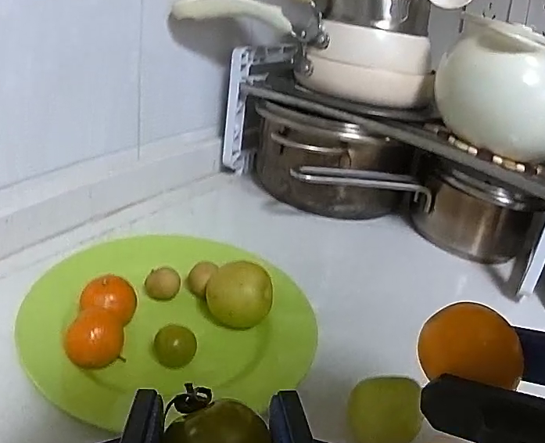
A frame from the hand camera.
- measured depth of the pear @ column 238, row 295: 13 inches
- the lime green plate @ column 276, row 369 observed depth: 12 inches
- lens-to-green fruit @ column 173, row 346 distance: 12 inches
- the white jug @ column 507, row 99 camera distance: 16 inches
